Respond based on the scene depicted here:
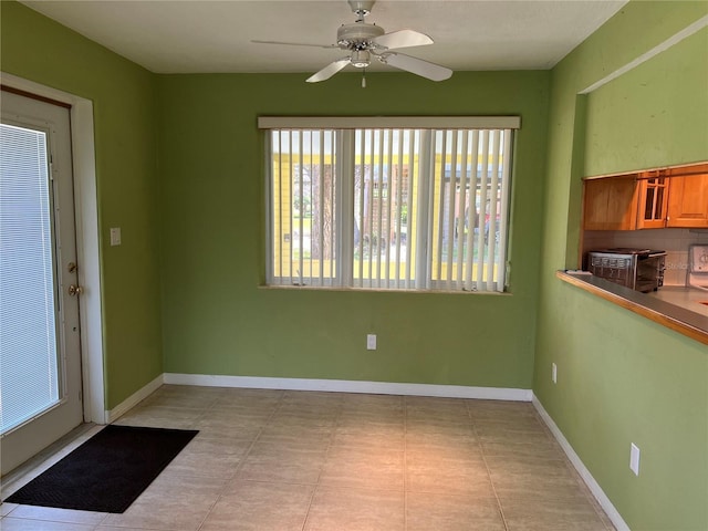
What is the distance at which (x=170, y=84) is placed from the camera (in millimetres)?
3570

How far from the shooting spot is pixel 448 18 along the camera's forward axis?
2.39 m

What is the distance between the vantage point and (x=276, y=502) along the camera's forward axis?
91.5 inches

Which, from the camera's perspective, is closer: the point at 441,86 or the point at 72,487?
the point at 72,487

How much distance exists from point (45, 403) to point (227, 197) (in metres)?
1.83

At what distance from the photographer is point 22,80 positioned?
7.67ft

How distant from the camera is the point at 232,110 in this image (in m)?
3.54

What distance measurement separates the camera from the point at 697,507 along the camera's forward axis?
1.59 metres

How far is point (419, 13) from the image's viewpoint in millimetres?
2340

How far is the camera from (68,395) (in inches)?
115

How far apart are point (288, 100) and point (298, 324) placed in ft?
5.77

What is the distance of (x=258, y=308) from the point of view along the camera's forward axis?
147 inches

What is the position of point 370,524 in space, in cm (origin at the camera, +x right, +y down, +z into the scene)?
(8, 123, 217)

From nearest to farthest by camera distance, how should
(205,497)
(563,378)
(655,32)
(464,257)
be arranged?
(655,32), (205,497), (563,378), (464,257)

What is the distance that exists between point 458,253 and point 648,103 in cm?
170

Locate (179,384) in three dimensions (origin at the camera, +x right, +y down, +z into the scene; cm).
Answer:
(-146, 100, 383)

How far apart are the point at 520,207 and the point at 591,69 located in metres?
1.10

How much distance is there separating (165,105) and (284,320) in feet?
6.35

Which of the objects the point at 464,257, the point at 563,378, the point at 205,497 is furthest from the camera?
the point at 464,257

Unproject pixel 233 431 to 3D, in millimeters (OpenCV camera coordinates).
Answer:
(-800, 1110, 3051)

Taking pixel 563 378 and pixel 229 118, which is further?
pixel 229 118

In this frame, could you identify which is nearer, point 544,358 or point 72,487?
point 72,487

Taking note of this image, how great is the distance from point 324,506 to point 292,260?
1.91 metres
